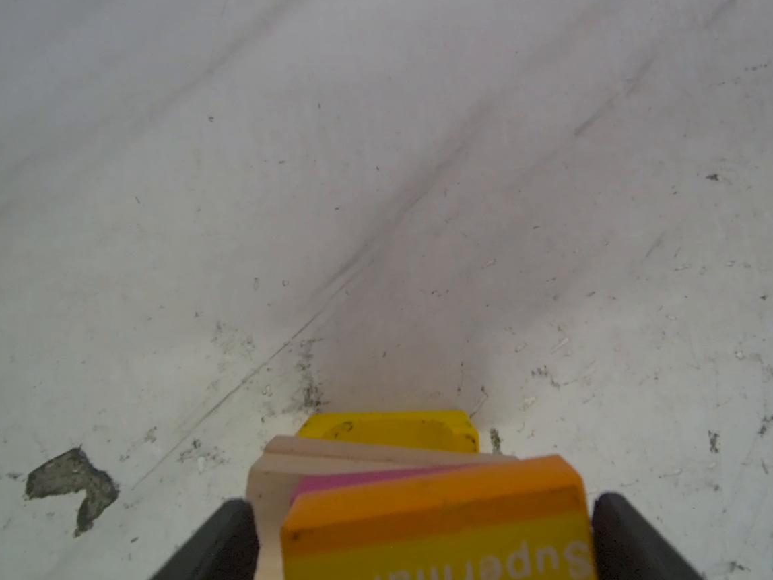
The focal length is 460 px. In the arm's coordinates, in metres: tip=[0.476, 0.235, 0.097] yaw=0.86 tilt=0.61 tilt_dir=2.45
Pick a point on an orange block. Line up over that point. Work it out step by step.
Orange block: at (438, 568)
Going straight down, the gripper lands at: (414, 519)
Gap right in the picture ~ 0.005 m
Gap up in the picture ~ -0.004 m
Picture right, in the arm's axes = (cos(yaw), sin(yaw)) = (cos(0.86), sin(0.86)) = (0.652, 0.758)
Picture up, in the arm's axes = (-sin(yaw), cos(yaw)) = (-0.758, 0.652)
Move = gap right * picture right + gap up * picture up = 0.005 * (0.652, 0.758) + (-0.004) * (-0.758, 0.652) = (0.006, 0.001) m
Goal = tip + move = (0.476, 0.235) + (0.006, 0.001) = (0.482, 0.236) m
Distance to move = sqrt(0.006**2 + 0.001**2) = 0.006 m
Lined up before moving (within 0.02 m)? 0.006 < 0.02, so yes
